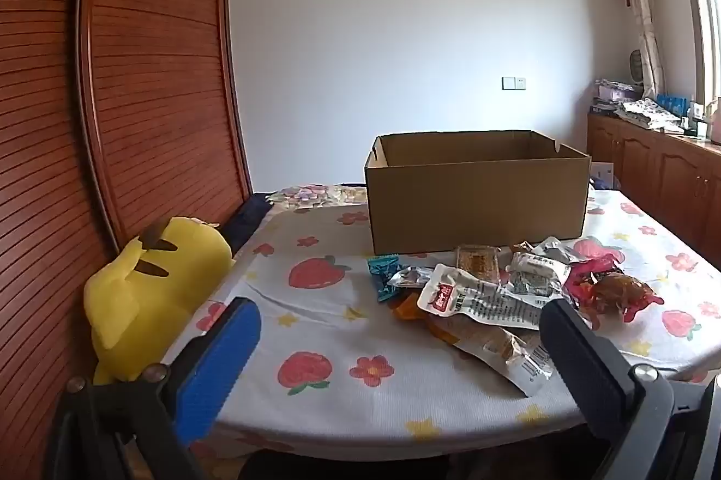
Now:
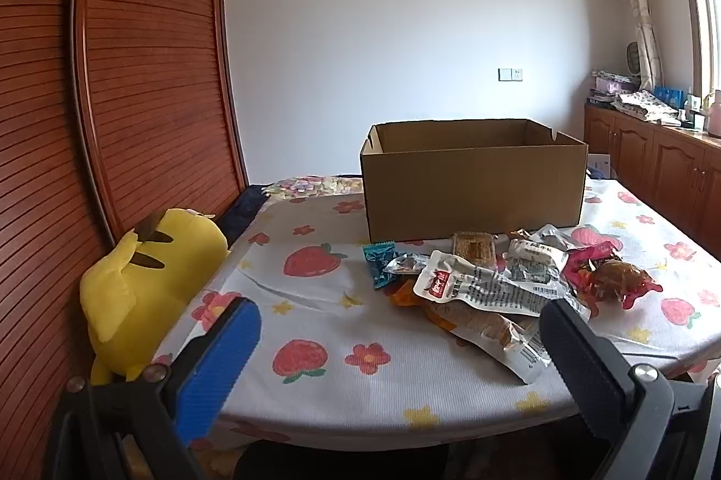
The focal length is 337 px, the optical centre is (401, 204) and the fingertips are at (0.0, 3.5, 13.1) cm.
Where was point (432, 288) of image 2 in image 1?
[435, 302]
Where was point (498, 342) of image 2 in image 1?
[500, 356]
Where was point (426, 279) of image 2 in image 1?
[429, 293]
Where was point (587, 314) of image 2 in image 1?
[588, 325]
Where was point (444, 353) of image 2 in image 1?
[447, 366]
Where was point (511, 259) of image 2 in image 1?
[514, 272]
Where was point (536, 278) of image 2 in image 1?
[538, 291]
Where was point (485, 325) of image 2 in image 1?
[488, 339]
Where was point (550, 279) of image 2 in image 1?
[552, 292]
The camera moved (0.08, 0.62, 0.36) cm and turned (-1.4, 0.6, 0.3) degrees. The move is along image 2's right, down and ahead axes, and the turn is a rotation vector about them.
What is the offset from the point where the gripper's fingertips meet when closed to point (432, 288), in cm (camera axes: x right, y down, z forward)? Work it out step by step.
Match in image 1: (435, 302)
Lens distortion: small
Without the rotation = (435, 302) rotated by (1.4, -0.6, -0.3) degrees = (432, 293)
Disparity in y = 293 - 288 = 5 px, too small to triangulate
Depth by eye ~ 29.3 cm
Right of the camera ~ 2.7 cm
Down from the camera ~ 7.5 cm
From the fingertips = (right, down, depth) - fingertips = (2.7, 7.5, 29.3) - (0.0, 3.5, 13.1) = (2.7, 4.0, 16.2) cm
Would the fingertips close on that exact spot? no
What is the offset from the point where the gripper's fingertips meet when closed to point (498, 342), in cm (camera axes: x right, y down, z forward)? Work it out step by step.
Match in image 1: (500, 356)
Lens distortion: too large to triangulate
Depth by eye ~ 24.7 cm
Right of the camera ~ 7.8 cm
Down from the camera ~ 11.2 cm
From the fingertips = (right, down, depth) - fingertips = (7.8, 11.2, 24.7) - (0.0, 3.5, 13.1) = (7.8, 7.7, 11.6) cm
Would the fingertips close on that exact spot? no
